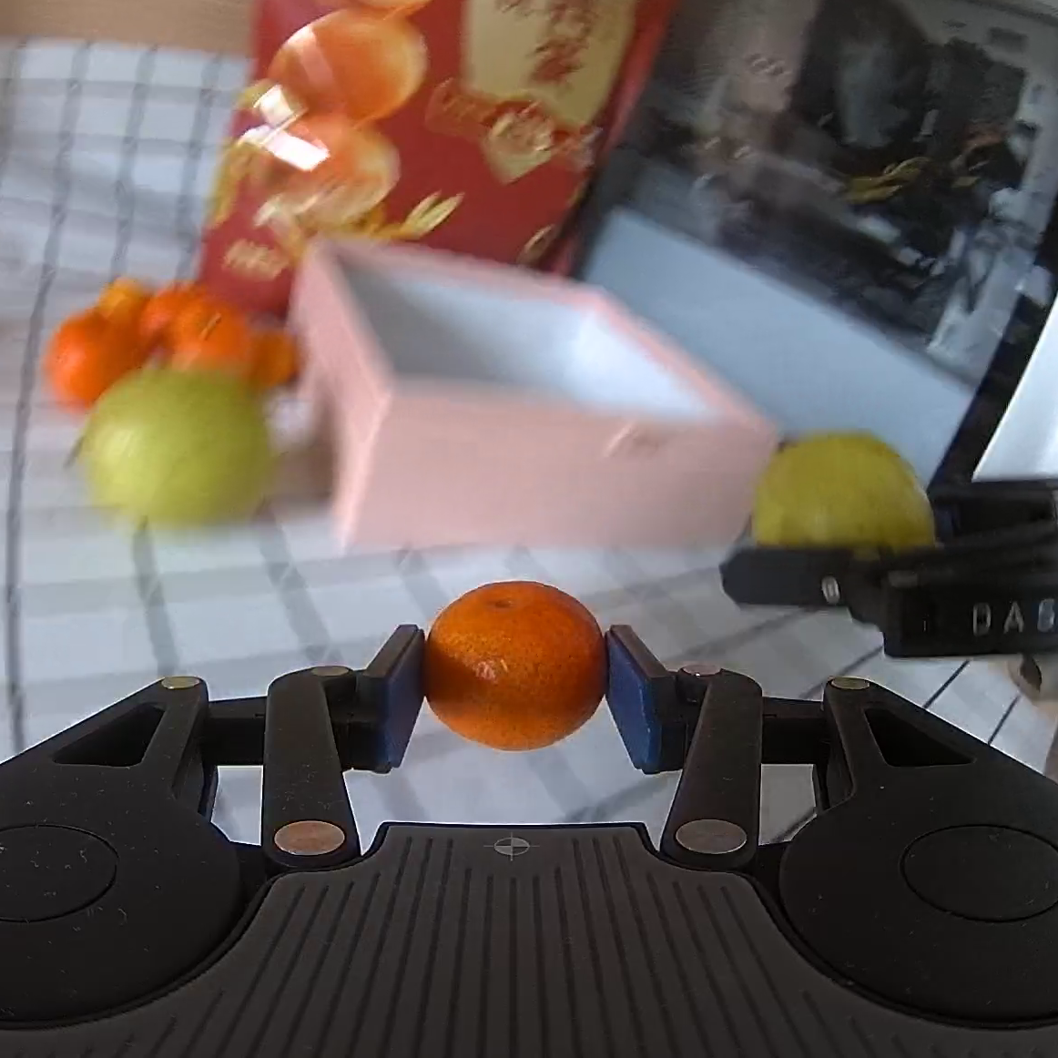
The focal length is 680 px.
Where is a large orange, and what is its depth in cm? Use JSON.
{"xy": [514, 653], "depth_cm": 12.9}
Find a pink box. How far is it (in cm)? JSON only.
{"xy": [494, 406], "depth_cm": 23.5}
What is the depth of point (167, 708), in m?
0.08
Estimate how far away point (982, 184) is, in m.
0.35
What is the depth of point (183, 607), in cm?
19.4
